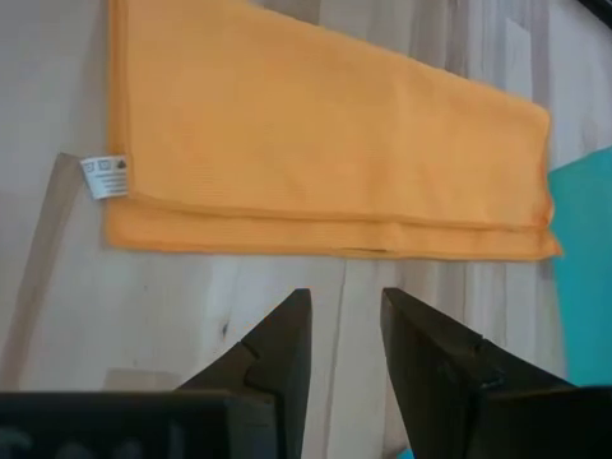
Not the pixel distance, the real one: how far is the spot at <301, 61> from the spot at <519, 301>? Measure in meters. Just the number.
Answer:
0.281
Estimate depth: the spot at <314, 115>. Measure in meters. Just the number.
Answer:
0.281
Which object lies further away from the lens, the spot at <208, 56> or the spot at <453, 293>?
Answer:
spot at <453, 293>
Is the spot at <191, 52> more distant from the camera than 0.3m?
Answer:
no
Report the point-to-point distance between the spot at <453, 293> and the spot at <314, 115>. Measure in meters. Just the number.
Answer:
0.177
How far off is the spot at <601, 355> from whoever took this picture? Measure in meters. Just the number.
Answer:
0.368
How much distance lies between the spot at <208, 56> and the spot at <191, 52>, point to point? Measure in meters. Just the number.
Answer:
0.010
